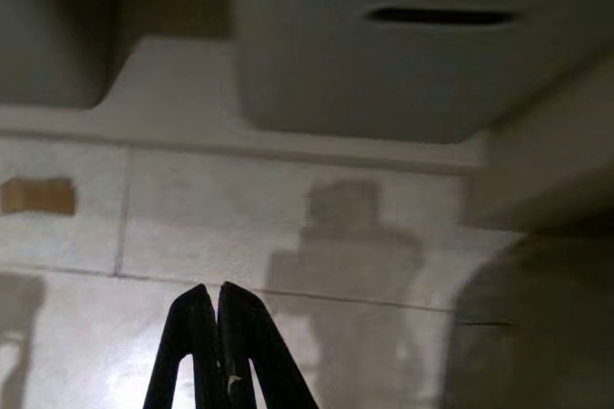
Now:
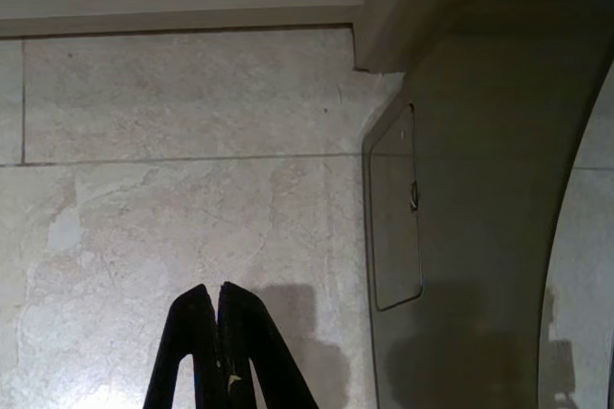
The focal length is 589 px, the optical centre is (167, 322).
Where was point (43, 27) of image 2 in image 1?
[153, 145]
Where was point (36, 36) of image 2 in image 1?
[145, 146]
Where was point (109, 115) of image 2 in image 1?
[205, 236]
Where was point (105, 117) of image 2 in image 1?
[201, 238]
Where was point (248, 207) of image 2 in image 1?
[329, 348]
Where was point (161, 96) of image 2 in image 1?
[260, 224]
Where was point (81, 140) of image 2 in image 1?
[175, 257]
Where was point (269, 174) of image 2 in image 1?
[355, 318]
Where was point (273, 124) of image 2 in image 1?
[367, 268]
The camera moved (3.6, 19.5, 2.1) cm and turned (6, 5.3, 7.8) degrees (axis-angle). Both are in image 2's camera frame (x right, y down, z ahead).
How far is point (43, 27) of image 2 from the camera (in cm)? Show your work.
In image 1: (153, 145)
Lens distortion: small
Corrected for the turn = (153, 145) rotated by (-6, -5.3, -7.8) degrees = (80, 216)
Parallax in y = 216 − 27 = 189 px
Pixels from centre = 216 − 322 = -106 px
Depth = (focal length × move down − pixels from centre × move ahead) ÷ parallax = (589 × 19.5 − (-106) × 2.1) ÷ 189 = (11485.5 − (-222.6)) ÷ 189 = 11708.1 ÷ 189 = 61.9 cm
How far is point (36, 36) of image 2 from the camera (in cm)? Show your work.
In image 1: (145, 146)
Lens distortion: small
Corrected for the turn = (145, 146) rotated by (-6, -5.3, -7.8) degrees = (72, 218)
Parallax in y = 218 − 36 = 182 px
Pixels from centre = 218 − 322 = -104 px
Depth = (focal length × move down − pixels from centre × move ahead) ÷ parallax = (589 × 19.5 − (-104) × 2.1) ÷ 182 = (11485.5 − (-218.4)) ÷ 182 = 11703.9 ÷ 182 = 64.3 cm
